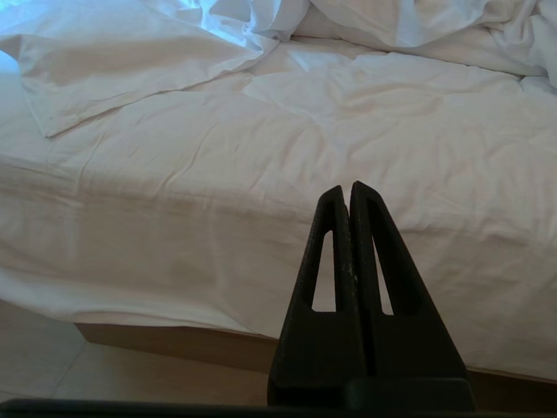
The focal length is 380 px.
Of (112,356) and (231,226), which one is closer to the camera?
(231,226)

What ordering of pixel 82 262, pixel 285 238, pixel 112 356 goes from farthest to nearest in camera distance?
pixel 112 356, pixel 82 262, pixel 285 238

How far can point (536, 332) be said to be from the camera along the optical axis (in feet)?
1.37

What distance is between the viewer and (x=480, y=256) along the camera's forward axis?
0.39 metres

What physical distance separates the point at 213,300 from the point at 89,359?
0.64m

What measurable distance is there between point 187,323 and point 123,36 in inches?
17.09

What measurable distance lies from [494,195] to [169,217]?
36.8 centimetres

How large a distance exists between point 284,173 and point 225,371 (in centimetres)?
63.6

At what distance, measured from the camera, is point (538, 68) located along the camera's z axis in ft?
1.99

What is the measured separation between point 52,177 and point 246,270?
0.27m

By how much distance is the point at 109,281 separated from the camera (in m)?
0.58

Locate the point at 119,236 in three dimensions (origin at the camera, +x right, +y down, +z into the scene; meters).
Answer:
(-0.204, 0.035, 0.515)

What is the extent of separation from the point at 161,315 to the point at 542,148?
1.860 feet

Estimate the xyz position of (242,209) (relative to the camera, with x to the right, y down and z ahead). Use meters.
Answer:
(-0.039, 0.000, 0.431)

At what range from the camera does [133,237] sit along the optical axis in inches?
20.01

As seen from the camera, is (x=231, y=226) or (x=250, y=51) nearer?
(x=231, y=226)

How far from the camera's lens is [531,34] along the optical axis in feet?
1.90

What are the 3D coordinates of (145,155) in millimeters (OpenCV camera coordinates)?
(-155, -63, 466)

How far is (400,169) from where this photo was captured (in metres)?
0.41

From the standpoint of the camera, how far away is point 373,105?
0.52 m

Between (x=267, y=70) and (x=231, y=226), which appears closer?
(x=231, y=226)

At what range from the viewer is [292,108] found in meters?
0.52

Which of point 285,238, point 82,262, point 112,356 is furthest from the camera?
point 112,356
